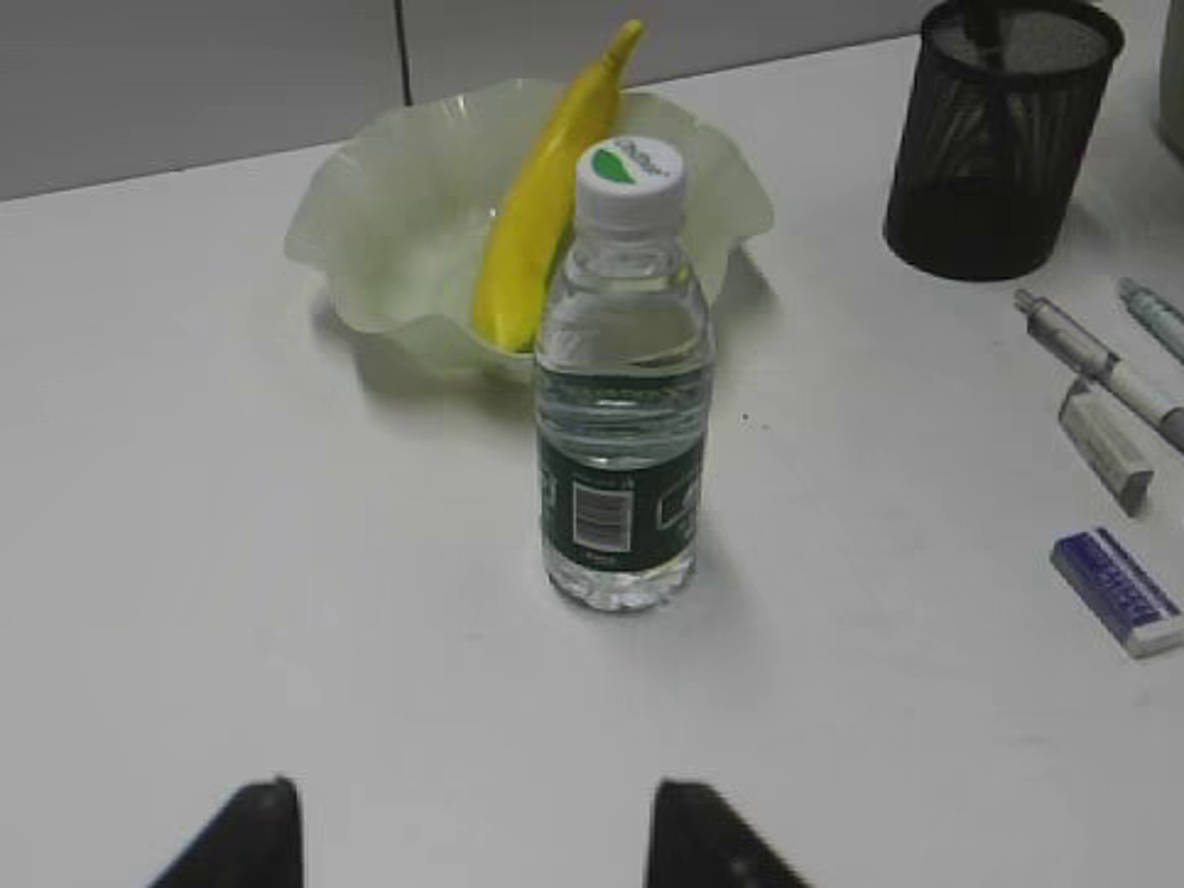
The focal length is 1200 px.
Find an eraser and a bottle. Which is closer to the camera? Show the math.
Eraser: pixel (1119, 592), depth ≈ 42.6 cm
Bottle: pixel (621, 393), depth ≈ 37.6 cm
Comparison: 37.6 < 42.6
Closer to the camera: bottle
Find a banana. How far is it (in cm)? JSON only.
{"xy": [550, 175], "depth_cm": 56.9}
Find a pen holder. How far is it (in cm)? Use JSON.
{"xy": [996, 133], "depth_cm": 52.1}
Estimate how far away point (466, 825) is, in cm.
39.7
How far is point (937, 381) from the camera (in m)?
0.524
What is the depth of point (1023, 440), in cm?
49.6
